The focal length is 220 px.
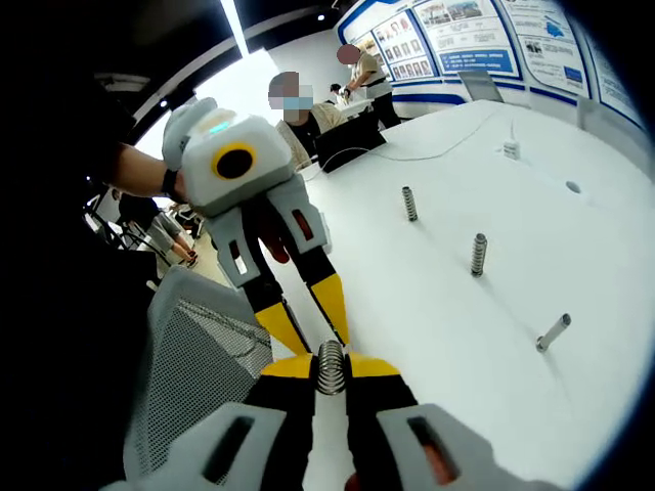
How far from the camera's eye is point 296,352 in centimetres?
12.8

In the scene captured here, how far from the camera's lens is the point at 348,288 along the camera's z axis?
0.924 feet

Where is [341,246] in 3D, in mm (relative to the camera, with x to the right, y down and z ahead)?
(15, -12, 348)

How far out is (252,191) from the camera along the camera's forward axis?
0.466 ft

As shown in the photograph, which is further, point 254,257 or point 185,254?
point 185,254

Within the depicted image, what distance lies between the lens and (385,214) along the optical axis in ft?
1.173

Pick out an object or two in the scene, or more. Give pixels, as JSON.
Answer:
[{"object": "bare pin", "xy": [553, 331]}, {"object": "spring", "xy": [328, 366]}]

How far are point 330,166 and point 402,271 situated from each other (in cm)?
45.1

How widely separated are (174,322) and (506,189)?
54.4 cm

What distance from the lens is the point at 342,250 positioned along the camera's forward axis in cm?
34.1

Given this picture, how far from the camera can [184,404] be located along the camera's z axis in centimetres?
15.7

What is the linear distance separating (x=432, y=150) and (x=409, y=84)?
3093mm

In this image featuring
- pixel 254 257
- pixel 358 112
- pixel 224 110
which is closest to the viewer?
pixel 224 110

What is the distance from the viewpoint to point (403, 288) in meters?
0.246

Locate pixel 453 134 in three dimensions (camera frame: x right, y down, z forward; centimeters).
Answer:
(35.7, -34.8, 48.6)

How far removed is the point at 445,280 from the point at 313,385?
0.680ft

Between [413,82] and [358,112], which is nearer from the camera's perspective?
[358,112]

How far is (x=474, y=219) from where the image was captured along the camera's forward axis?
0.265 m
